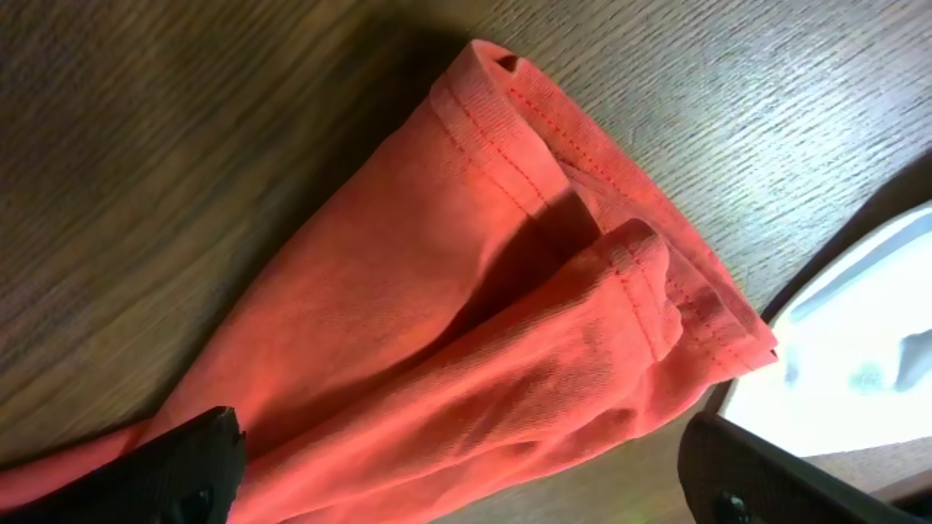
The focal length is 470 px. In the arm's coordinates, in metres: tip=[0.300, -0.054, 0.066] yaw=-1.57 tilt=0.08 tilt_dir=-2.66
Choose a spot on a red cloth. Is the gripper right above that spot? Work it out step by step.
Red cloth: at (492, 315)
Where the gripper would land: (456, 286)
Gap right in the picture ~ 0.011 m
Gap up in the picture ~ -0.012 m
Picture right, in the arm's axes = (cos(yaw), sin(yaw)) = (cos(-1.57), sin(-1.57)) = (0.001, -1.000)
Picture up, in the arm's axes = (-sin(yaw), cos(yaw)) = (1.000, 0.001)
Move = gap right * picture right + gap up * picture up = 0.011 * (0.001, -1.000) + (-0.012) * (1.000, 0.001) = (-0.012, -0.011) m
Target = tip + move = (0.300, -0.054) + (-0.012, -0.011) = (0.288, -0.065) m
Distance to move = sqrt((-0.012)**2 + (-0.011)**2) = 0.016 m
Lined up (within 0.02 m)? 0.016 < 0.02, so yes
